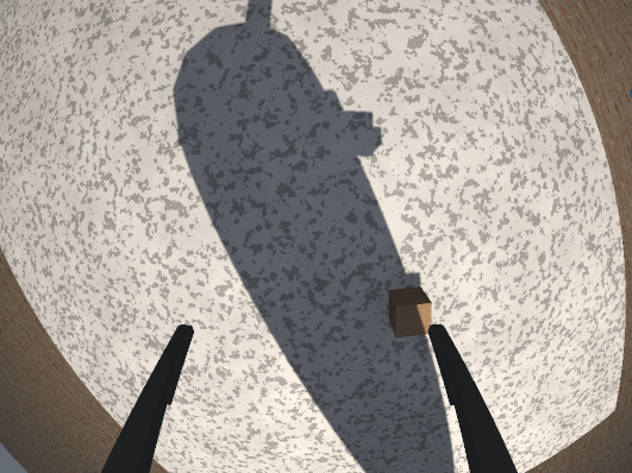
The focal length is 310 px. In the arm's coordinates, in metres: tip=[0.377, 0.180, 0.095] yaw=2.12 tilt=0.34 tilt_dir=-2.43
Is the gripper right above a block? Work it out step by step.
Block: pixel (410, 311)
Going straight down, the gripper lands at: (321, 239)
Offset right in the image ≈ 0.069 m
Offset up in the image ≈ -0.047 m
Image right, in the arm's axes = (cos(yaw), sin(yaw)) = (cos(2.12), sin(2.12)) = (-0.522, 0.853)
Image up, in the arm's axes = (-sin(yaw), cos(yaw)) = (-0.853, -0.522)
Move = offset right × image right + offset up × image up = 0.069 × (-0.522, 0.853) + (-0.047) × (-0.853, -0.522) = (0.004, 0.083) m
Goal = tip + move = (0.377, 0.180) + (0.004, 0.083) = (0.381, 0.263) m
Length of the move = √(0.004² + 0.083²) = 0.083 m
Lined up (within 0.02 m)? 0.083 ≥ 0.02, so no
